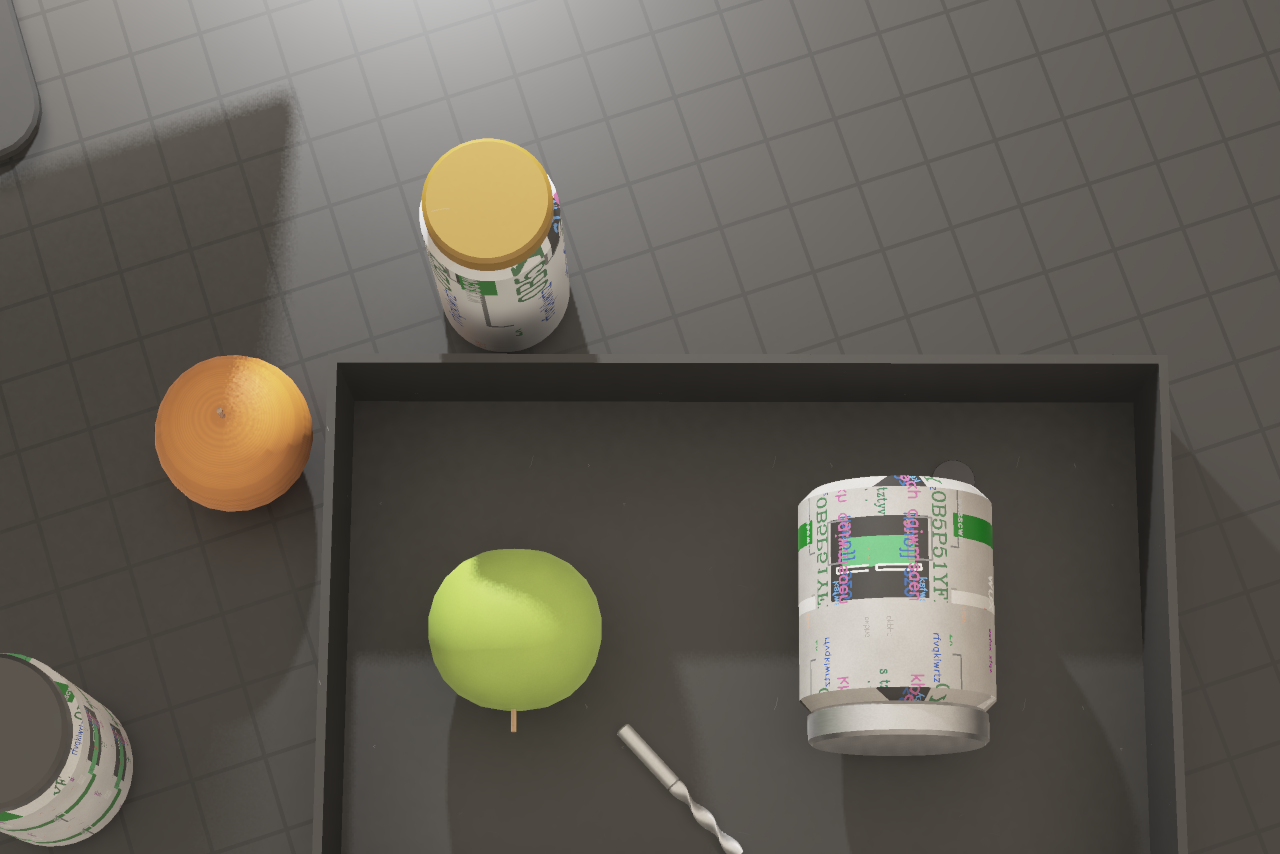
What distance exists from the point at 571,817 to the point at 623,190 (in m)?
0.306

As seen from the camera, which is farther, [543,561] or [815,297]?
[815,297]

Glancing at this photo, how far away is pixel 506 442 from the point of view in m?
1.340

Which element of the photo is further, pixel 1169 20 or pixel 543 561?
pixel 1169 20

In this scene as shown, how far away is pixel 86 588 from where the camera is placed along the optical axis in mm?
1328

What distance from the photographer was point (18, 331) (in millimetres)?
1358

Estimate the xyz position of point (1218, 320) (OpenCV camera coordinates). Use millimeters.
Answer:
(278, -51, 1353)

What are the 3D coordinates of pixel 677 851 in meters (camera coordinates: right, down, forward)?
(0.017, 0.195, 1.293)

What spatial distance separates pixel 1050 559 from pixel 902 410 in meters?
0.099

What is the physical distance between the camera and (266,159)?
1.378 meters

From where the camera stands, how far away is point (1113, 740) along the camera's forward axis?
130.3cm

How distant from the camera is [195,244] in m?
1.368

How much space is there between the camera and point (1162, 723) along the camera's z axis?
4.132 ft

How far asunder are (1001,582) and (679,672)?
6.19 inches

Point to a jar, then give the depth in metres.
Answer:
(896, 616), 1.229 metres

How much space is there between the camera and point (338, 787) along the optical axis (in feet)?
4.214

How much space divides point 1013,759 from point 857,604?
0.417 feet
